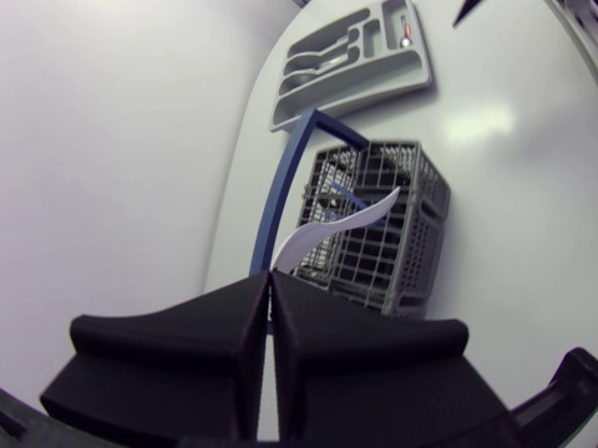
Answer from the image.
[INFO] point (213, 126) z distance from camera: 787 mm.
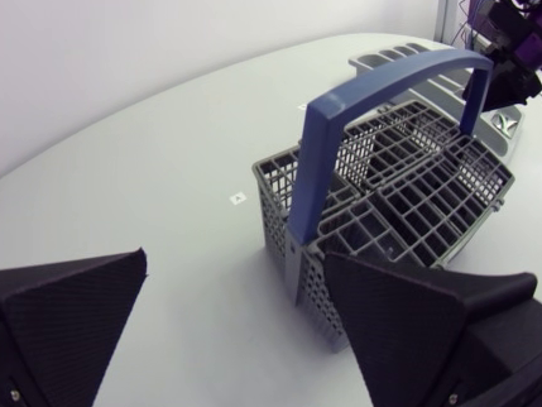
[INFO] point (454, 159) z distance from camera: 223 mm.
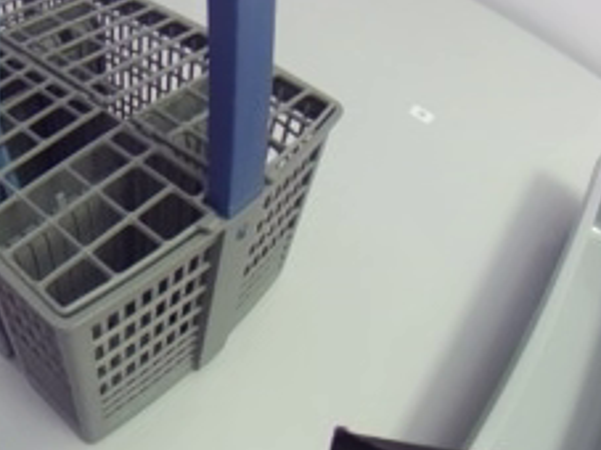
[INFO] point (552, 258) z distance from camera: 396 mm.
